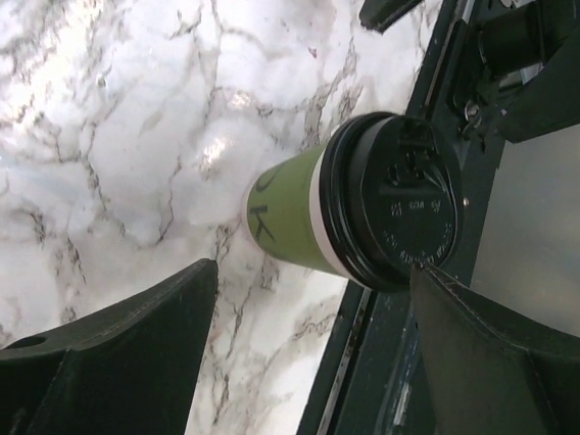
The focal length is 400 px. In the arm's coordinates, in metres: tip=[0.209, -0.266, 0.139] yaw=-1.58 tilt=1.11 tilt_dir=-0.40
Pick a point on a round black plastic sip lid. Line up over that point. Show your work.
Round black plastic sip lid: at (391, 180)
Spot straight below the gripper: (195, 265)
Error right in the picture ≈ 0.043 m
Error up in the picture ≈ 0.038 m
Picture right, in the arm's axes = (cos(yaw), sin(yaw)) = (cos(-1.58), sin(-1.58)) = (-0.009, -1.000)
Picture up, in the arm's axes = (-sin(yaw), cos(yaw)) = (1.000, -0.009)
Move = error right × picture right + error up × picture up = 0.043 × (-0.009, -1.000) + 0.038 × (1.000, -0.009) = (0.038, -0.043) m
Target = tip + move = (0.209, -0.266) + (0.038, -0.043) = (0.247, -0.309) m
Distance to move = √(0.038² + (-0.043)²) = 0.057 m
Already lined up (within 0.02 m)? 0.057 ≥ 0.02, so no
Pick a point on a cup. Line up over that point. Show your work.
Cup: at (361, 207)
Spot straight below the gripper: (195, 265)
Error right in the picture ≈ 0.024 m
Error up in the picture ≈ 0.025 m
Picture right, in the arm's axes = (cos(yaw), sin(yaw)) = (cos(-1.58), sin(-1.58)) = (-0.009, -1.000)
Picture up, in the arm's axes = (-sin(yaw), cos(yaw)) = (1.000, -0.009)
Move = error right × picture right + error up × picture up = 0.024 × (-0.009, -1.000) + 0.025 × (1.000, -0.009) = (0.025, -0.024) m
Target = tip + move = (0.209, -0.266) + (0.025, -0.024) = (0.234, -0.290) m
Distance to move = √(0.025² + (-0.024)²) = 0.035 m
Already lined up (within 0.02 m)? 0.035 ≥ 0.02, so no
